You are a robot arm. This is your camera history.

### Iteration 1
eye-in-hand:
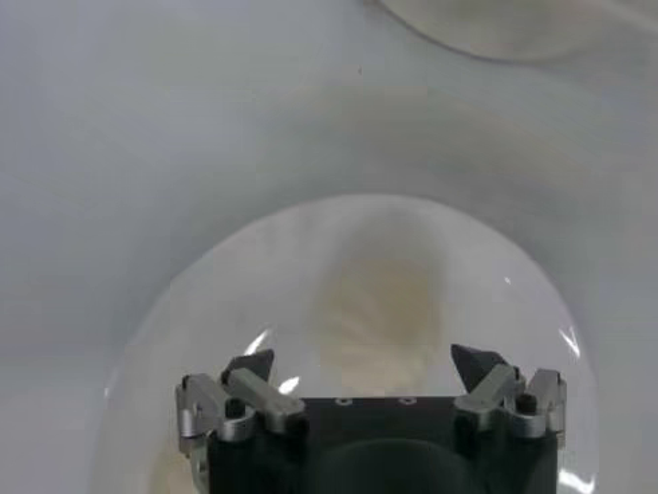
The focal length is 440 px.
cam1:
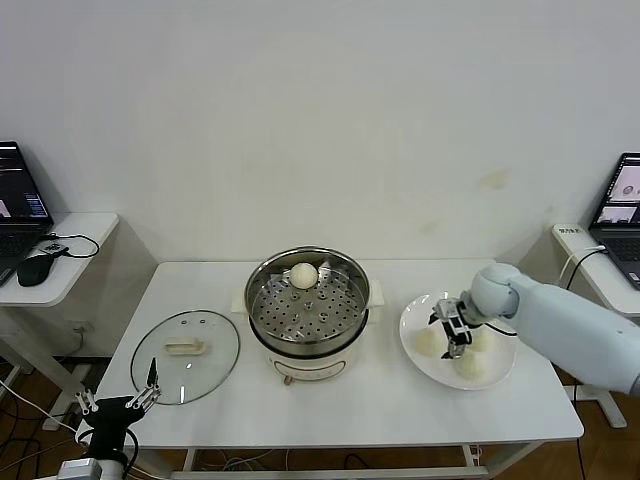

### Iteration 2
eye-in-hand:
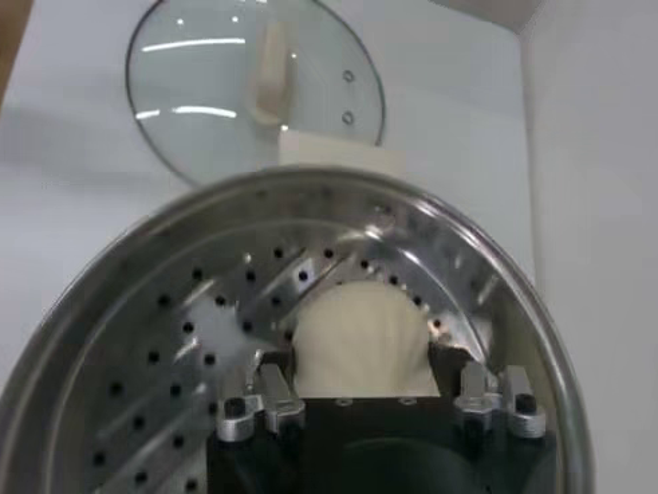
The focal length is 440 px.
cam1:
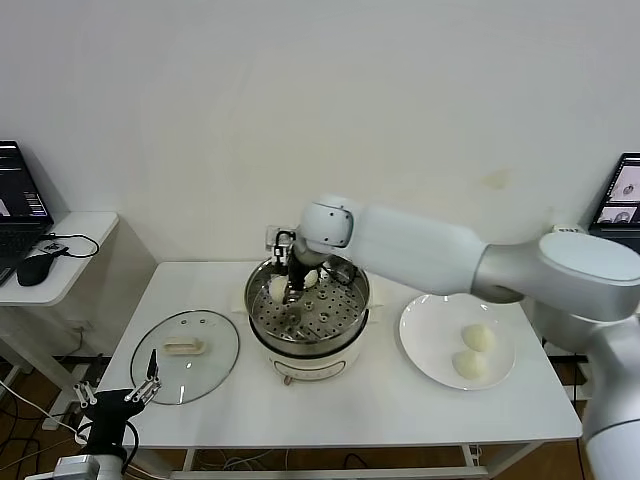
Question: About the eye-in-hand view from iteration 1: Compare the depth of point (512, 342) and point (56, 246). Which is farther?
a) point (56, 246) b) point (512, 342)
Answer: b

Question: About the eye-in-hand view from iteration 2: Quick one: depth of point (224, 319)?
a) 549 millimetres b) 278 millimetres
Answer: b

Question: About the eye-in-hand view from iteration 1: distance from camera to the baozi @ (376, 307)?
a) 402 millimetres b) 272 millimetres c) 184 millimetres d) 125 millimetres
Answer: b

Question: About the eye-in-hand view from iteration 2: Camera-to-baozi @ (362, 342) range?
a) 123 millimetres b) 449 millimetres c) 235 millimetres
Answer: c

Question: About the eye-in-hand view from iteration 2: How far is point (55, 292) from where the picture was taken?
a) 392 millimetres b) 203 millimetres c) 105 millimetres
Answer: a

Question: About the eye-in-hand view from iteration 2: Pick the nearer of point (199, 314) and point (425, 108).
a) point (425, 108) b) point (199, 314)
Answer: b

